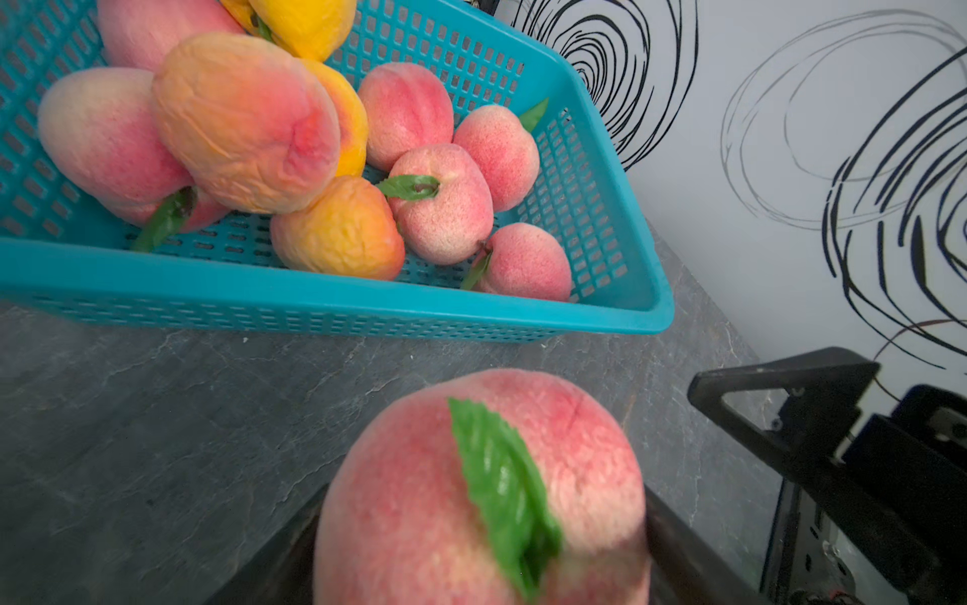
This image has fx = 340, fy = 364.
1. Width across the green leaf at (505,484), please.
13 mm
2. Which is at less depth: the pink peach at (95,124) or the green leaf at (505,484)?
Options: the green leaf | the pink peach
the green leaf
3. Which of the red peach at (401,538) and the teal basket is at the front, depth-wise?
Options: the teal basket | the red peach
the red peach
